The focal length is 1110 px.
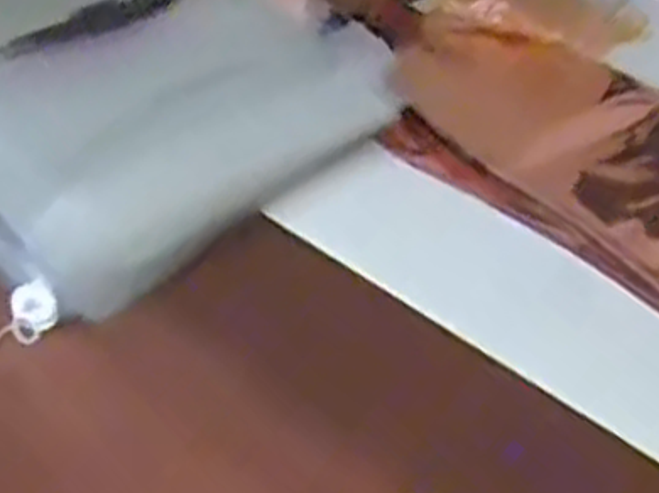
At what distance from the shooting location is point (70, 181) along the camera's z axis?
1.660ft

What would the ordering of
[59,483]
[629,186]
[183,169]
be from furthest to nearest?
[629,186] → [183,169] → [59,483]

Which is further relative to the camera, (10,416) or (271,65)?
(271,65)

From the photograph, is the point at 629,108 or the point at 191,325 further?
the point at 629,108

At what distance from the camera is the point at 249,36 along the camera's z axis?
0.596 m

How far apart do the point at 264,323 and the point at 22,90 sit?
0.183 meters

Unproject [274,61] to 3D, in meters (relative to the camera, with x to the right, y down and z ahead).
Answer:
(-0.029, -0.097, 0.581)

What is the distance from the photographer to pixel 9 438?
44.2cm

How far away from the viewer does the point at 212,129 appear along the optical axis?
21.14 inches

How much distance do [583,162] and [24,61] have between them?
300 mm

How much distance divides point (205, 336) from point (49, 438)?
77 mm

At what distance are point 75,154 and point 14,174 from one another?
3.0cm

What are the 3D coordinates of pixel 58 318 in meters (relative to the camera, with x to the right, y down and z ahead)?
(-0.116, 0.031, 0.473)

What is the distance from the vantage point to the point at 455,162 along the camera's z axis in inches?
22.20

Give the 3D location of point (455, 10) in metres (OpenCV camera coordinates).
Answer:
(0.074, -0.139, 0.654)

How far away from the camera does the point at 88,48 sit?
584 mm

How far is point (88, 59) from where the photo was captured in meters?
0.577

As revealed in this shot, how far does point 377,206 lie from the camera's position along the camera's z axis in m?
0.567

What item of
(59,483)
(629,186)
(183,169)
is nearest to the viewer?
(59,483)

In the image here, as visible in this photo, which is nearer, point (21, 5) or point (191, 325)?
point (191, 325)

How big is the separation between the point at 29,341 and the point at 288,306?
0.112 meters

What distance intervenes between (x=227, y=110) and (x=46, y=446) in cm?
19.4

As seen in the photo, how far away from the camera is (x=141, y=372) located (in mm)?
466
